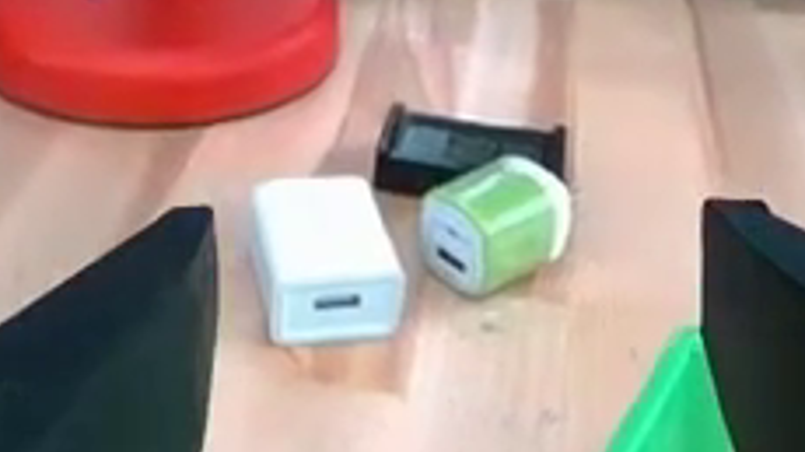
> The white plug charger at (330,275): how wide in centimetres? Return JSON.
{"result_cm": 3.8}
> Tell me how far into the scene the white plug charger at (330,275) sits, measured from the camera. Report lengths in centimetres. Return JSON.
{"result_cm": 30.3}
